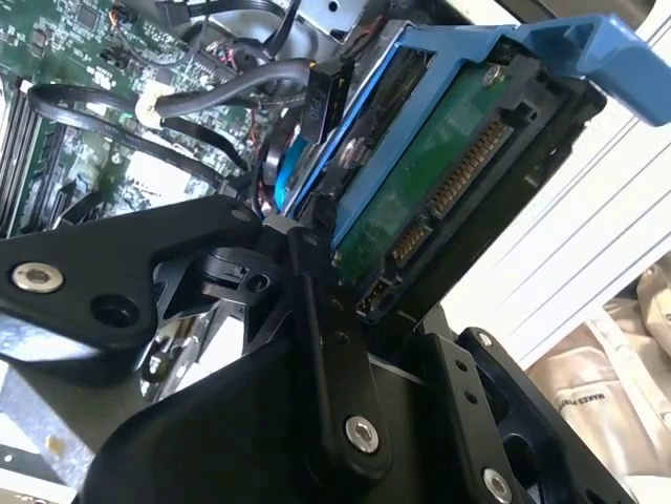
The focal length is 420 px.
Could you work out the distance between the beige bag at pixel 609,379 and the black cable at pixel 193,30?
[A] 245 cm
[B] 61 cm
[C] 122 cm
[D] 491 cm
B
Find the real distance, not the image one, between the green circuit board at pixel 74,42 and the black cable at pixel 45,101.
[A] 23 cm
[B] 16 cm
B
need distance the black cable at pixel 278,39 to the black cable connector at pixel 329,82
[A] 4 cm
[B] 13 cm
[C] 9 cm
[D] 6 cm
B
